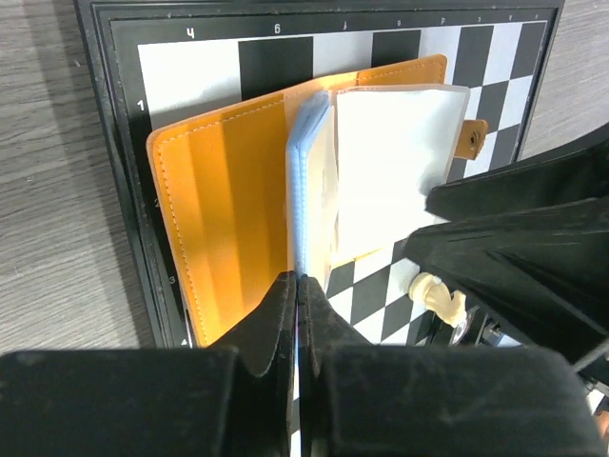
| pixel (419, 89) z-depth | 18.1cm. |
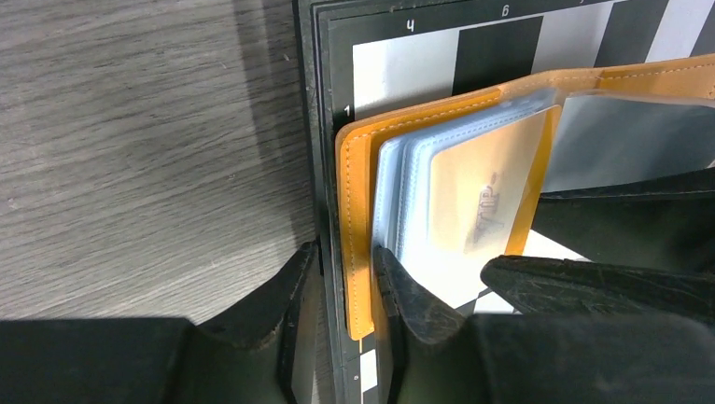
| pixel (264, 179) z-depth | 14.0cm. |
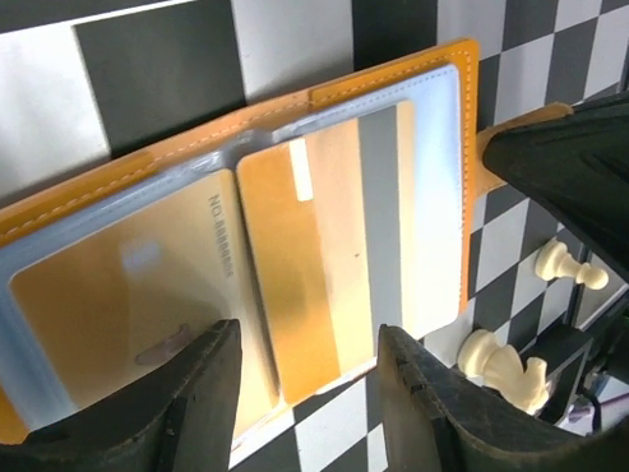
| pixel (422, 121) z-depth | 15.9cm. |
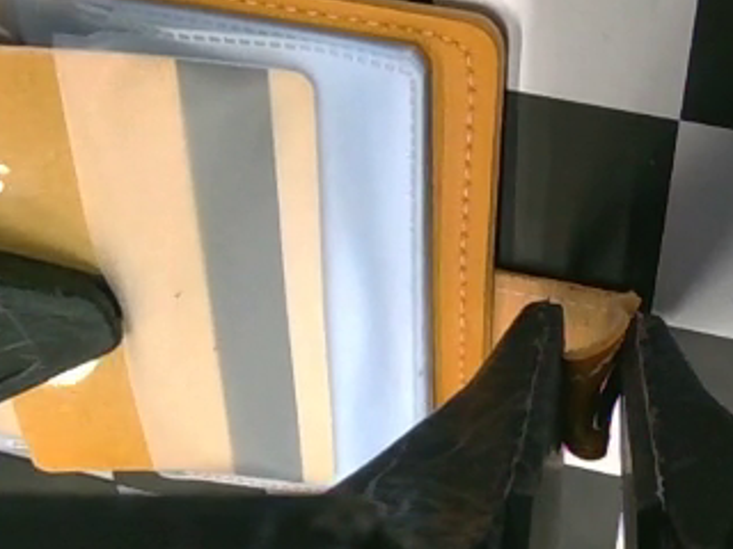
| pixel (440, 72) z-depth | 13.5cm. |
